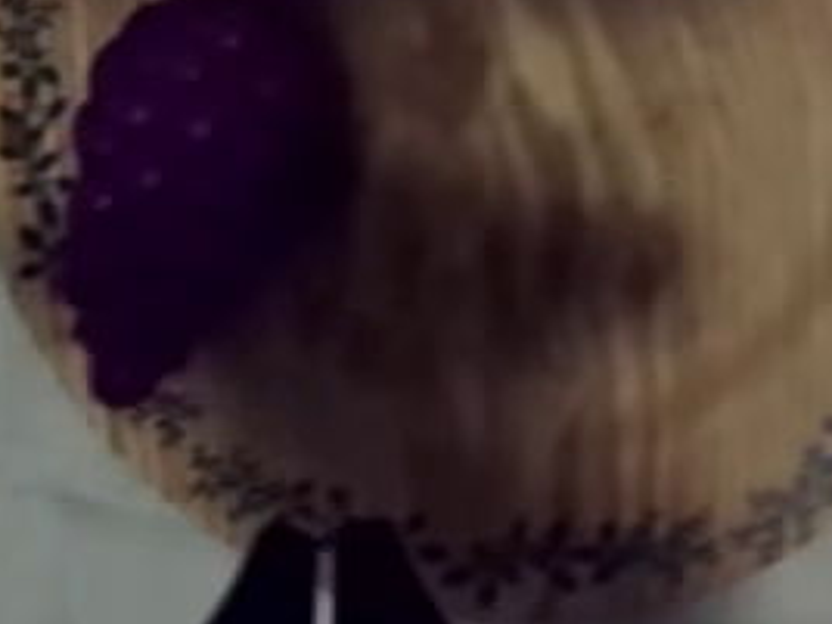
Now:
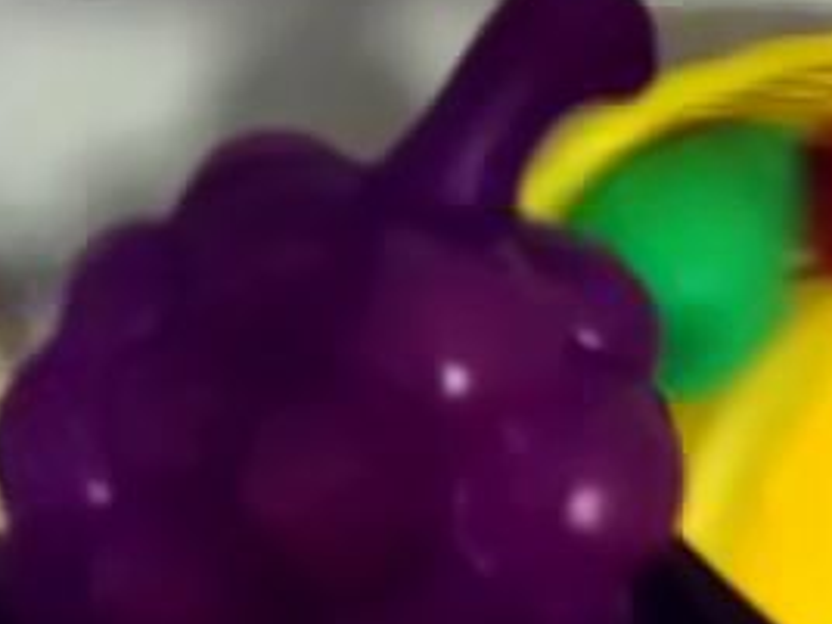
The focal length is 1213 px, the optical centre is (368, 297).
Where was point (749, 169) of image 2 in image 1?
out of view
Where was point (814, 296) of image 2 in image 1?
out of view
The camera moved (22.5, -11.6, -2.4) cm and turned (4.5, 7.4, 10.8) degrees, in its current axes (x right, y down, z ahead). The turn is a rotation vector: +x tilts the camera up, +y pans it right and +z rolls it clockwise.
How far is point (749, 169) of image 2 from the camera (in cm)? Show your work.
Same point in image 1: out of view, so can't triangulate
Depth by eye ≈ 27.9 cm
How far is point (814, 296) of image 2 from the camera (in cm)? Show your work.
Same point in image 1: out of view, so can't triangulate
Depth by eye ≈ 31.9 cm
